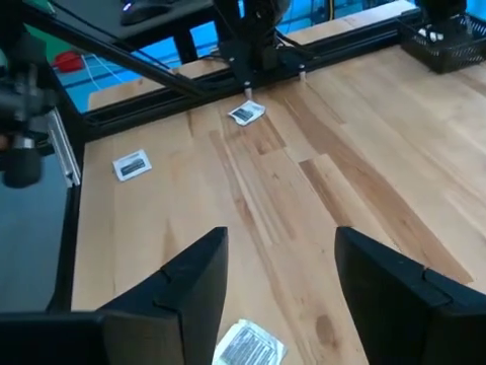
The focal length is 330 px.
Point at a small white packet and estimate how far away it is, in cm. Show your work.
Pixel: (133, 165)
Edges: (116, 172), (147, 158)
Size in the image = √((147 − 116)² + (172 − 158)²) = 34 px
Real size ≈ 5.2 cm
Distance from the camera = focal length × real size / size in the image = 330 × 5.2 / 34 = 50.5 cm
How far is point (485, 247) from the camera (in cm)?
33.2
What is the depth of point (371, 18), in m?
0.71
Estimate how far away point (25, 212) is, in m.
0.48
